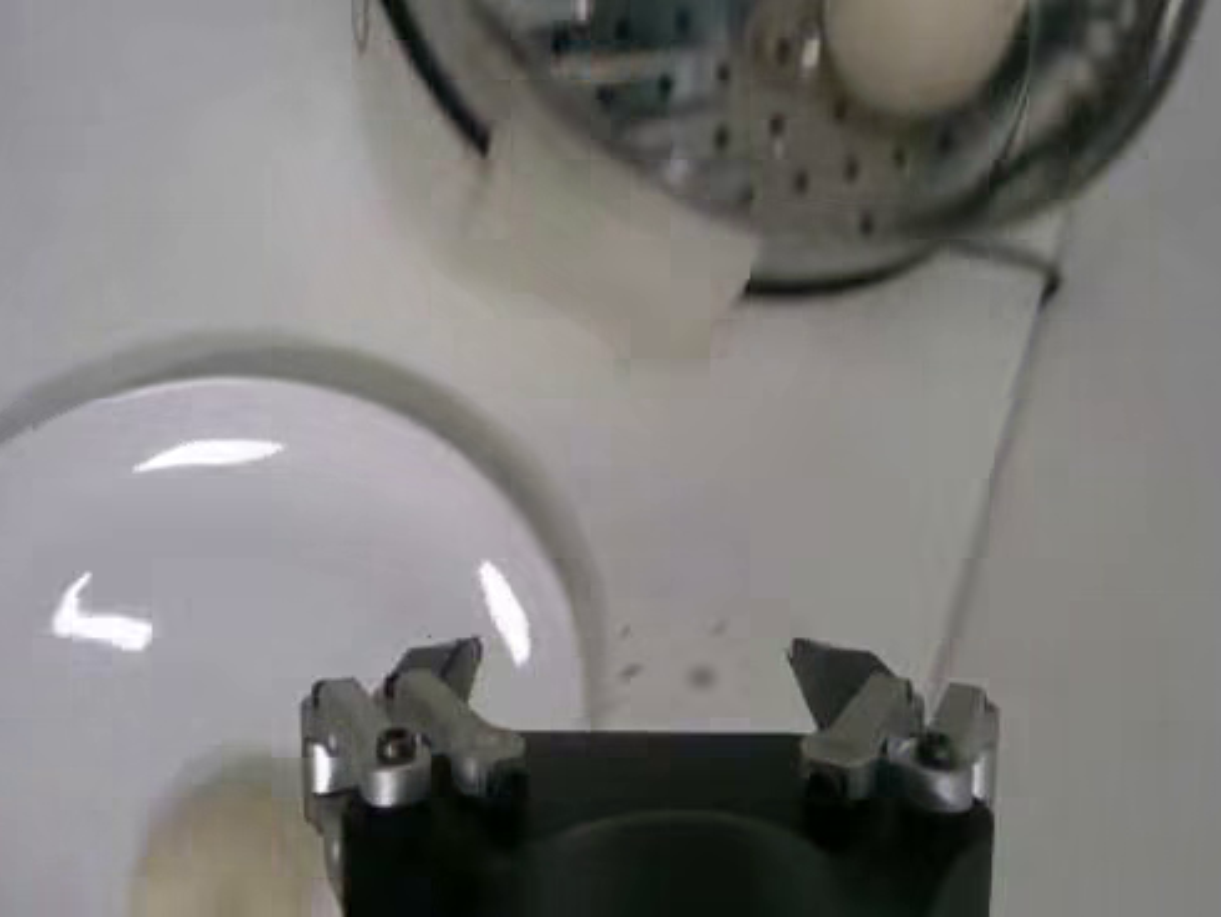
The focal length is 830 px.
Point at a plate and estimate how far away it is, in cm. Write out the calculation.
Location: (200, 549)
Opposite edges: (58, 416), (206, 773)
Span in pixels = √((206 - 58)² + (773 - 416)²) = 386 px
Actual span ≈ 17.2 cm
Depth = focal length × actual span / span in pixels = 830 × 17.2 / 386 = 37.0 cm
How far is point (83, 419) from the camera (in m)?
0.348
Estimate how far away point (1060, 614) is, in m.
0.448
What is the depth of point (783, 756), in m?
0.163
